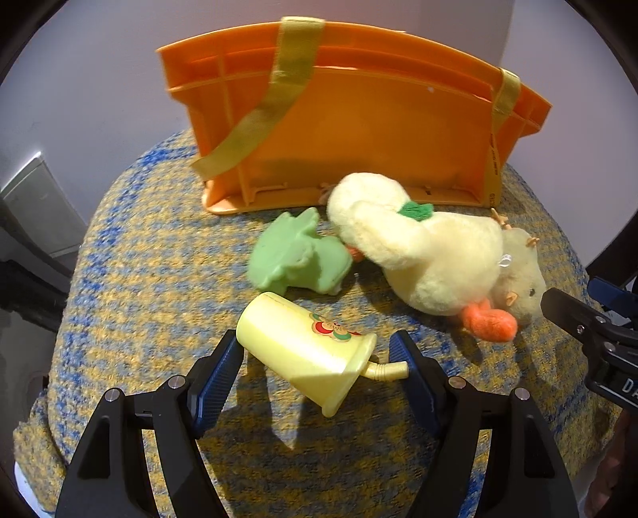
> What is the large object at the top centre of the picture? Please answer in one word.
Basket
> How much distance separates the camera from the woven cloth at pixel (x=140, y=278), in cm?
15.1 centimetres
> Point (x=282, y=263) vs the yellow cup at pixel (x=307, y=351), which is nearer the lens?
the yellow cup at pixel (x=307, y=351)
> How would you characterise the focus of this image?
Generally sharp and clear
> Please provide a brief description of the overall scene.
Several toys, including a pale yellow cup-shaped object, a small green figure and plush animals, rest on a surface covered with a blue and yellow woven cloth. An orange container with yellow straps lies behind them against a pale wall. Black gripper fingers with blue pads extend into view from the bottom, on either side of the yellow object, and another black mechanical part is visible at the right.
